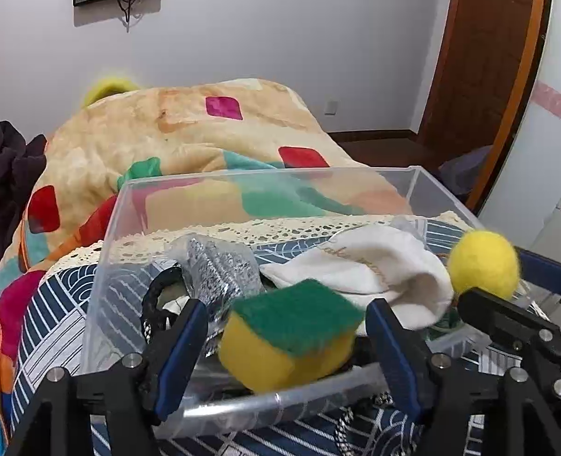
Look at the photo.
(1) In three-dimensional space, how far apart are the point at [439, 31] and the yellow sponge seen at [288, 349]? Answer in a sentence.
Solution: Taking depth into account, the point at [439, 31] and the yellow sponge seen at [288, 349] are 232.4cm apart.
(2) How far is the yellow sponge seen at [288, 349] from where the picture was taken? Answer in a sentence.
Solution: The scene depth at the yellow sponge seen at [288, 349] is 9.2cm.
(3) Where along the depth axis is the point at [187, 195], counting from the camera? Answer in a sentence.
Solution: The point at [187, 195] has a depth from the camera of 21.0cm.
(4) is the camera less than 80cm away from the point at [439, 31]
Yes or no?
Solution: No.
(5) How much distance separates the camera from the point at [300, 15]? Tell me briefly.
Solution: The depth of the point at [300, 15] is 119.5cm.
(6) When you look at this photo, can you tell me which of the two, the point at [82, 163] or the point at [396, 197], is positioned farther away from the camera that took it? Answer in a sentence.
Solution: Of the two, the point at [82, 163] and the point at [396, 197], the farther is the point at [82, 163].
